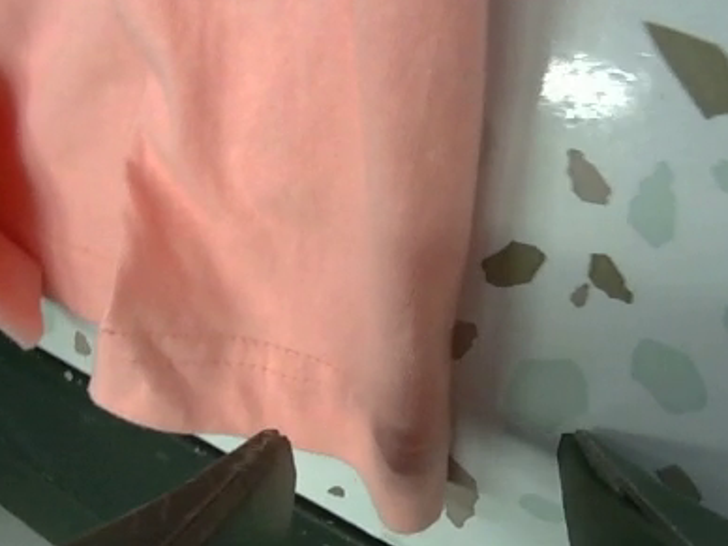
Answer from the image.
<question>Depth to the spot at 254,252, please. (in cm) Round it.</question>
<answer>Estimated at 16 cm.</answer>
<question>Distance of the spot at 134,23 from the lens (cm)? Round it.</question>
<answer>15 cm.</answer>
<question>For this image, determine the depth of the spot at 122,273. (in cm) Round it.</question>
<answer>Roughly 18 cm.</answer>
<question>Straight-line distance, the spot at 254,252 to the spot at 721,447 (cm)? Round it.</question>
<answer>Somewhere around 10 cm.</answer>
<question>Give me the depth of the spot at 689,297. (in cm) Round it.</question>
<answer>Roughly 12 cm from the viewpoint.</answer>
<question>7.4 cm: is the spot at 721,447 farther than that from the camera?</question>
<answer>Yes.</answer>
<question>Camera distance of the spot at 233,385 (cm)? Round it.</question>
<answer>Somewhere near 18 cm.</answer>
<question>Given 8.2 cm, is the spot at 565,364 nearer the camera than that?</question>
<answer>No.</answer>
